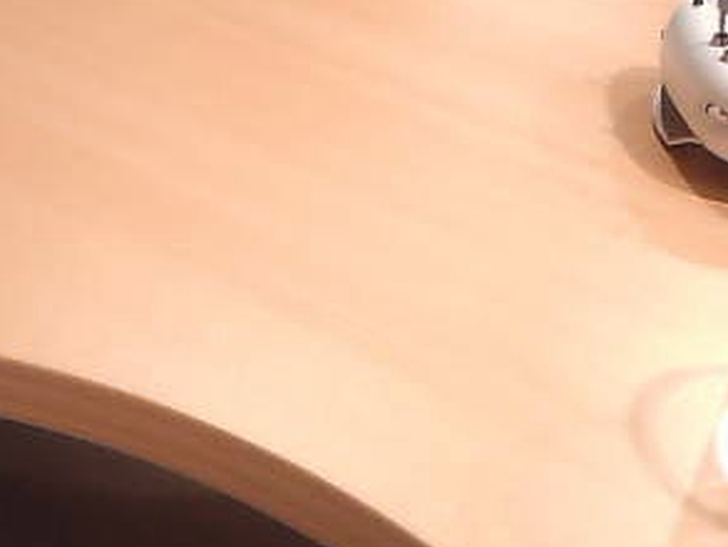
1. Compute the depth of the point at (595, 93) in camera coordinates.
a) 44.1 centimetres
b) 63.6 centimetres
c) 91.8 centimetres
b) 63.6 centimetres
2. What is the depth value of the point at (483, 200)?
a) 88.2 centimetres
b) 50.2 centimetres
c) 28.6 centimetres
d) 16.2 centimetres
b) 50.2 centimetres
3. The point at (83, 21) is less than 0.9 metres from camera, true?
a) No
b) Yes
b) Yes
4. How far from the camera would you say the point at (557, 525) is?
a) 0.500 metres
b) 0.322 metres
b) 0.322 metres
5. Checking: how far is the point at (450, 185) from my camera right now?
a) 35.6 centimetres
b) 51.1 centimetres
b) 51.1 centimetres
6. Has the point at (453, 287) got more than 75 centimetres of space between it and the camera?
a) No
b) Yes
a) No
